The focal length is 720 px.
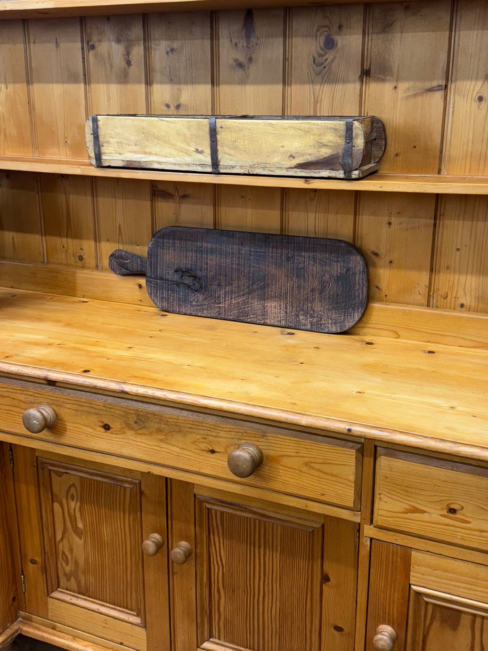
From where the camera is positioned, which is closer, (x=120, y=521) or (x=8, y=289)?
(x=120, y=521)

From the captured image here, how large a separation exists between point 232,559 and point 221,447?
0.91 feet

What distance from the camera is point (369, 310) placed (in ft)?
5.28

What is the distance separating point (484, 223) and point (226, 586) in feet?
2.98

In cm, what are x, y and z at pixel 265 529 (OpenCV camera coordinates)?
(4, 39, 139)

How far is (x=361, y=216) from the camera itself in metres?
1.58

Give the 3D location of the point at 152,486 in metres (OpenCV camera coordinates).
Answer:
(-0.19, 0.33, 1.48)

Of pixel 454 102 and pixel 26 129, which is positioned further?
pixel 26 129

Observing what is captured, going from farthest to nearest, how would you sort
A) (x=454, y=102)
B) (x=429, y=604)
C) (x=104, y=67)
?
1. (x=104, y=67)
2. (x=454, y=102)
3. (x=429, y=604)

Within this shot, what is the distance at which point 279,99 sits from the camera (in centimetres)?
158

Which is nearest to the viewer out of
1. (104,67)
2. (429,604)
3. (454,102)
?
(429,604)

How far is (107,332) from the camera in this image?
1632 mm

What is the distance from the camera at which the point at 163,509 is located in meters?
1.48

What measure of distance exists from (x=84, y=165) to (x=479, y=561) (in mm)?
1171

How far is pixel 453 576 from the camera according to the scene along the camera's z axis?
1.18m

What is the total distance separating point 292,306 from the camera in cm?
164

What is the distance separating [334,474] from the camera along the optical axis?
1.23 meters

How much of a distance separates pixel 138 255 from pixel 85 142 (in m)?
0.30

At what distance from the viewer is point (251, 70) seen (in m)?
1.59

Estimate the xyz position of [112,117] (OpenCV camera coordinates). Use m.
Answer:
(-0.29, -0.45, 1.58)

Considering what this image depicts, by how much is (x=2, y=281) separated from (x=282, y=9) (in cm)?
105

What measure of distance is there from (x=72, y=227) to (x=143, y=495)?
758 millimetres

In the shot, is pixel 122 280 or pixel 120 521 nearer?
pixel 120 521
